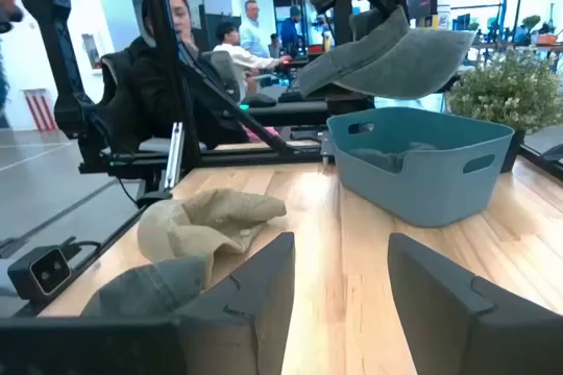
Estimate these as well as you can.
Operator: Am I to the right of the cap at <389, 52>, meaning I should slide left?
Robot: nope
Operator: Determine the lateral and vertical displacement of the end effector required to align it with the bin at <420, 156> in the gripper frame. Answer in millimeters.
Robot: To line the gripper up with the bin at <420, 156> in its own frame, it should move 119 mm right and 52 mm down.
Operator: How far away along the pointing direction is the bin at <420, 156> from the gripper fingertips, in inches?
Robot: 12.0 in from the fingertips.
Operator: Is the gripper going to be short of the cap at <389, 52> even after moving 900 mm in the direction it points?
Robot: nope
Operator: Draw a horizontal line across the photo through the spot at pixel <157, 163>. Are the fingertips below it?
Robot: Yep.
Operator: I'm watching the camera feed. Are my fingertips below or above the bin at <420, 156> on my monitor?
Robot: The fingertips appear below the bin at <420, 156> in the picture.
